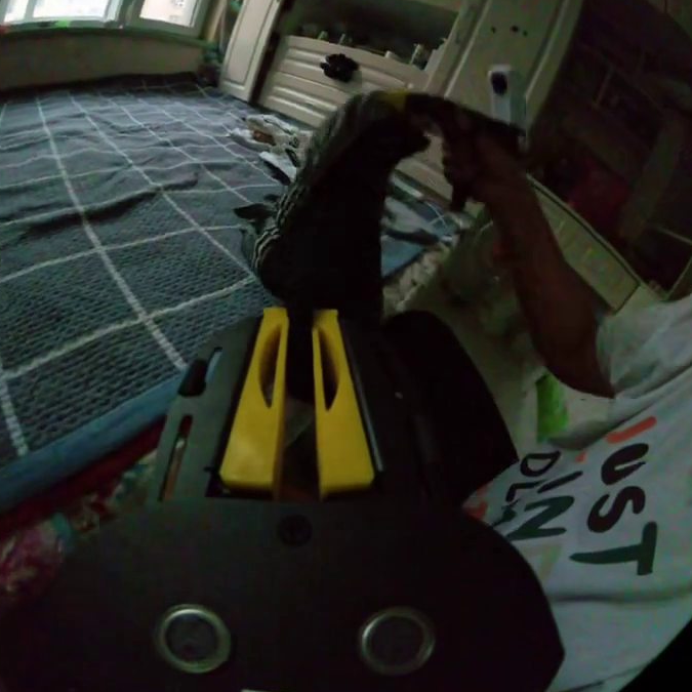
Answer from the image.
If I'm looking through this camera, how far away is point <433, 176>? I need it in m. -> 1.844 meters
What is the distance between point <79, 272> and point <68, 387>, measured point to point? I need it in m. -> 0.292 meters
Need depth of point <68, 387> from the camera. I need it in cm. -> 29.3 centimeters
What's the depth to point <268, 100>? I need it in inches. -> 78.1 inches
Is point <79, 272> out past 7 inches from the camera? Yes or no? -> yes
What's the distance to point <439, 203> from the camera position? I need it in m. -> 1.928 meters
